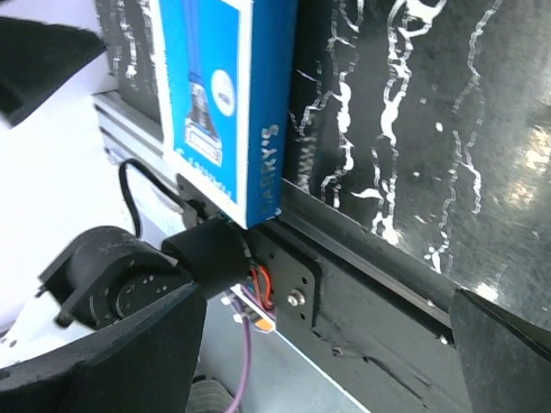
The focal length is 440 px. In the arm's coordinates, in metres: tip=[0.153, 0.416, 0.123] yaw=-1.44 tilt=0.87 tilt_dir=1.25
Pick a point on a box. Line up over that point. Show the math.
Box: at (223, 31)
Spot straight below the gripper: (488, 205)
Error right in the picture ≈ -0.156 m
Error up in the picture ≈ 0.071 m
Picture right, in the arm's axes = (cos(yaw), sin(yaw)) = (cos(-1.44), sin(-1.44)) = (0.130, -0.991)
Picture up, in the arm's axes = (-sin(yaw), cos(yaw)) = (0.991, 0.130)
Move = error right × picture right + error up × picture up = -0.156 × (0.130, -0.991) + 0.071 × (0.991, 0.130) = (0.050, 0.164) m
Target = tip + move = (0.153, 0.416) + (0.050, 0.164) = (0.203, 0.580) m
Distance to move = √(0.050² + 0.164²) = 0.171 m
Lined up before the move (within 0.02 m)? 0.171 ≥ 0.02, so no
